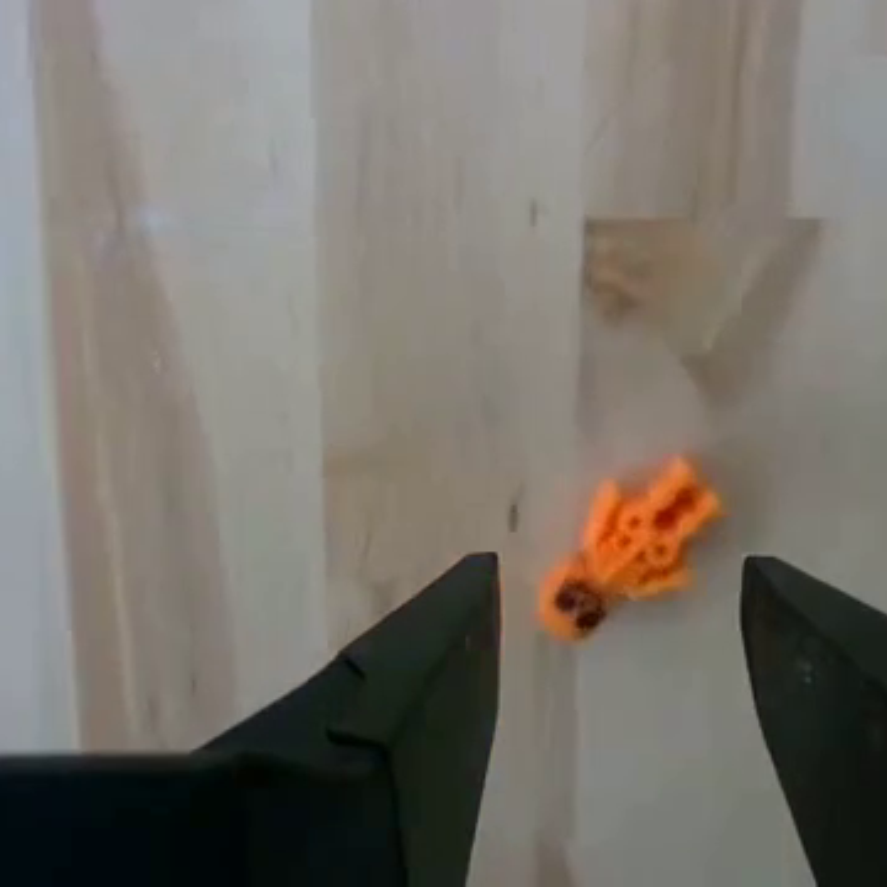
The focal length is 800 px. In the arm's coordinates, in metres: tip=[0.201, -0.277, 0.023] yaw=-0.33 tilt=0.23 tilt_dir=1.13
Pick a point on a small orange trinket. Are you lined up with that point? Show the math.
Small orange trinket: at (631, 548)
Going straight down, the gripper lands at: (612, 557)
Error right in the image ≈ 0.003 m
Error up in the image ≈ 0.001 m
Image right, in the arm's axes = (cos(yaw), sin(yaw)) = (cos(-0.33), sin(-0.33)) = (0.946, -0.324)
Image up, in the arm's axes = (-sin(yaw), cos(yaw)) = (0.324, 0.946)
Move = error right × image right + error up × image up = 0.003 × (0.946, -0.324) + 0.001 × (0.324, 0.946) = (0.003, 0.000) m
Target = tip + move = (0.201, -0.277) + (0.003, 0.000) = (0.204, -0.277) m
Length of the move = √(0.003² + 0.000²) = 0.003 m
Lined up (within 0.02 m)? 0.003 < 0.02, so yes
